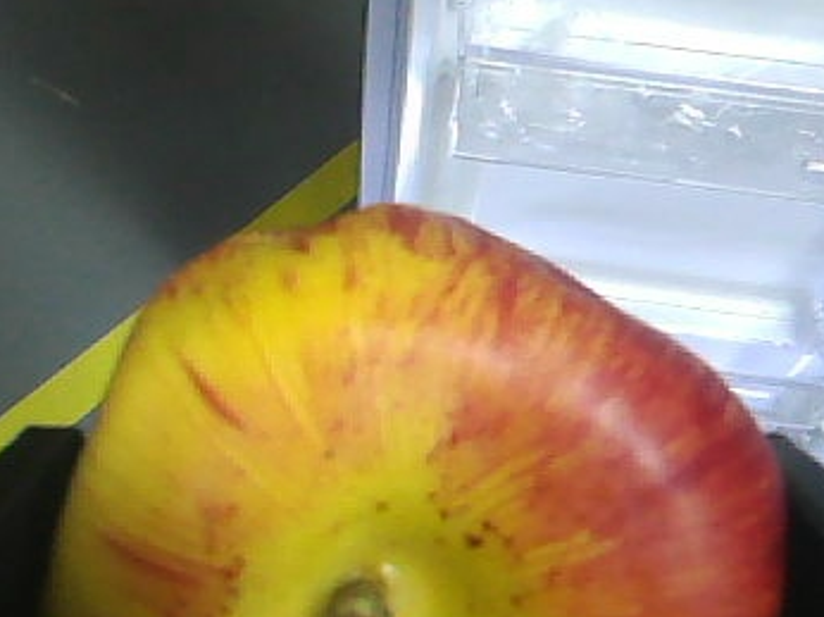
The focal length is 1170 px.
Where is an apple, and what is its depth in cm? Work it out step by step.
Position in the image: (422, 534)
Edge pixels: (63, 518), (782, 518)
Size in pixels = 782 − 63 = 719 px
Actual size ≈ 6.3 cm
Depth = focal length × actual size / size in pixels = 1170 × 6.3 / 719 = 10.3 cm
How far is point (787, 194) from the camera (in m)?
0.510
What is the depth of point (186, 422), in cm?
10.0
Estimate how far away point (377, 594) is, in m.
0.102
